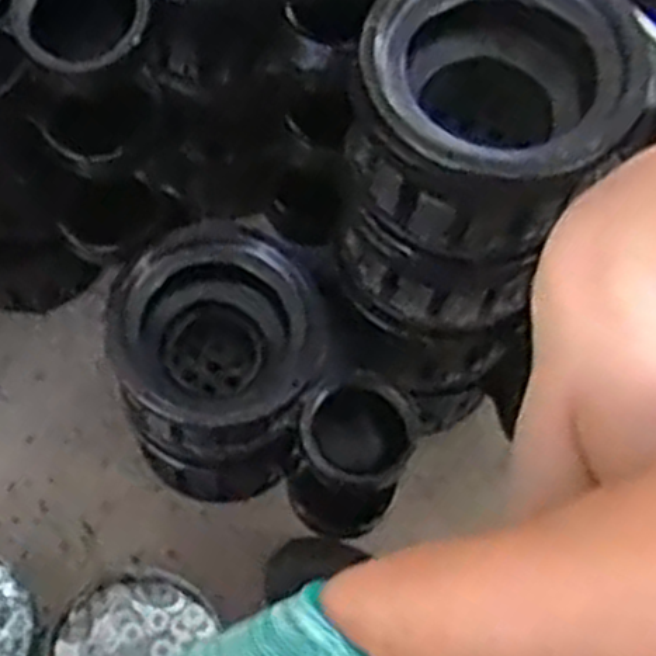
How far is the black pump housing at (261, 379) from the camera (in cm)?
78.2
